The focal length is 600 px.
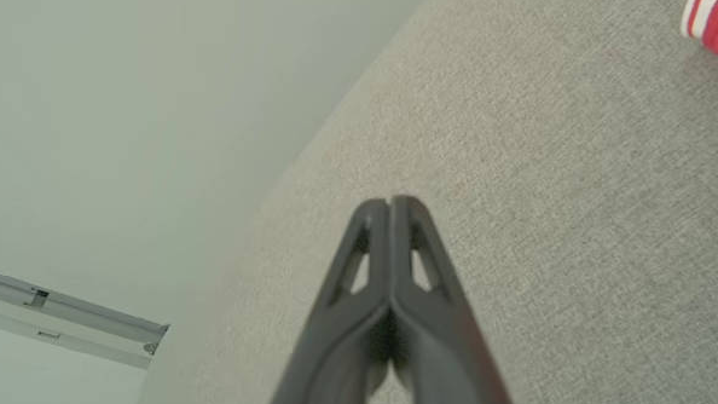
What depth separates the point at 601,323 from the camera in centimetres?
21.1

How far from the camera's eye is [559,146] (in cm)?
25.6

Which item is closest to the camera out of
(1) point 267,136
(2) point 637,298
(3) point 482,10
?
(2) point 637,298

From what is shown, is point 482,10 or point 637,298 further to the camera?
point 482,10

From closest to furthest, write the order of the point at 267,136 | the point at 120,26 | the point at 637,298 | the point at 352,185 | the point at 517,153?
the point at 637,298, the point at 517,153, the point at 352,185, the point at 120,26, the point at 267,136

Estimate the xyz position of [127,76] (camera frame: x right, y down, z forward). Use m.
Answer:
(-0.350, -0.189, 0.892)

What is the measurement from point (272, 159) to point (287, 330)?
0.630 metres

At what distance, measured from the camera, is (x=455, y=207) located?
301 mm

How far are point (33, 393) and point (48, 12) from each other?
674 millimetres

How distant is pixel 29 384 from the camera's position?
1084 millimetres

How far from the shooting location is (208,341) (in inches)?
21.48

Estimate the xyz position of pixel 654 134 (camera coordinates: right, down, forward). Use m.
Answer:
(0.110, -0.025, 0.219)

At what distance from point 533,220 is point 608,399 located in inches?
3.08

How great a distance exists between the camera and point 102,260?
1172 mm

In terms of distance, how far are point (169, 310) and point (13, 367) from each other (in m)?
0.300

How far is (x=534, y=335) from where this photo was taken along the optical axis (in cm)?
23.3

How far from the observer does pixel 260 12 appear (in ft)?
2.721

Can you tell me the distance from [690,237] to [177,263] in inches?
43.28

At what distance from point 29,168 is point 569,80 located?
3.250ft

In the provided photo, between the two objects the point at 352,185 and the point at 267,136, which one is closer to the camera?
the point at 352,185

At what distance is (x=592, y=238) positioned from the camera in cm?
22.6

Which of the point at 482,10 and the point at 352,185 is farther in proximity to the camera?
the point at 352,185

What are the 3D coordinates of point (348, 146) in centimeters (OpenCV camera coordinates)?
(-0.8, -4.2, 45.2)
